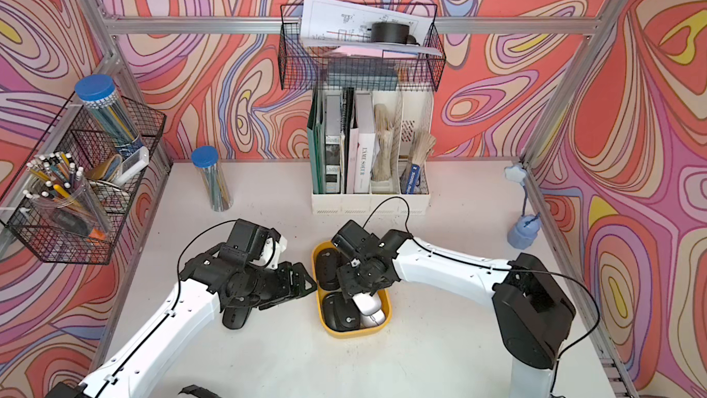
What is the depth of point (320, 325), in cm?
83.7
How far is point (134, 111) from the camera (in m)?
0.856
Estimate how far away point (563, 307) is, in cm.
51.1
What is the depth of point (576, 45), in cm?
97.1
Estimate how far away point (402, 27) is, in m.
0.846
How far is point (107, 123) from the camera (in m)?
0.751
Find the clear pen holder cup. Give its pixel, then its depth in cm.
(55, 180), 61.2 cm
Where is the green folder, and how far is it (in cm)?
(316, 130), 88.3 cm
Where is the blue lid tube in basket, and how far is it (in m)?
(98, 93), 0.706 m
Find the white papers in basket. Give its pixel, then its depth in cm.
(323, 19), 86.9 cm
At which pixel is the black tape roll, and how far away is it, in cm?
(381, 32), 84.0 cm
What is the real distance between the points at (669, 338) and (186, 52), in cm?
125.3
